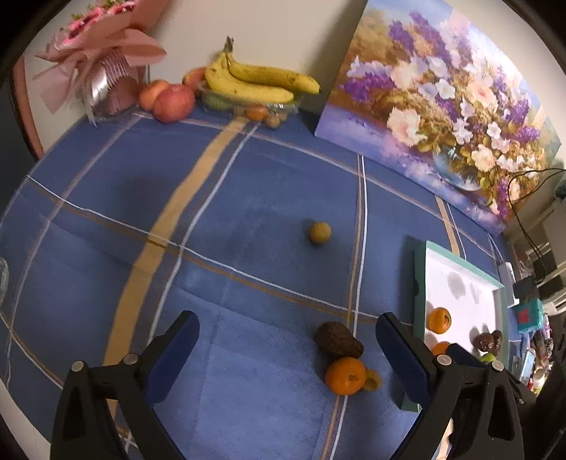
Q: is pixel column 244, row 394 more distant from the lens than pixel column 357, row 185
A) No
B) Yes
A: A) No
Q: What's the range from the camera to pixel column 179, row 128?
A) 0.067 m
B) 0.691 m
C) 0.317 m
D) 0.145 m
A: C) 0.317 m
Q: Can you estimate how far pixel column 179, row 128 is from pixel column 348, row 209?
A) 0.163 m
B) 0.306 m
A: B) 0.306 m
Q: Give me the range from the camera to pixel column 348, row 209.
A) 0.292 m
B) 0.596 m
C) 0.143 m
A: A) 0.292 m
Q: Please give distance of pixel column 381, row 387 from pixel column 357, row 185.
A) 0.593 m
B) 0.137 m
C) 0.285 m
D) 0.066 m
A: C) 0.285 m
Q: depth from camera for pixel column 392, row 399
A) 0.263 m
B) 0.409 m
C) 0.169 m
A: C) 0.169 m
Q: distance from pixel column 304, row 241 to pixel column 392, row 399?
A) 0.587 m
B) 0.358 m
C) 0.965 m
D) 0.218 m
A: D) 0.218 m
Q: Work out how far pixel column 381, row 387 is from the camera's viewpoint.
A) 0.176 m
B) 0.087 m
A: A) 0.176 m
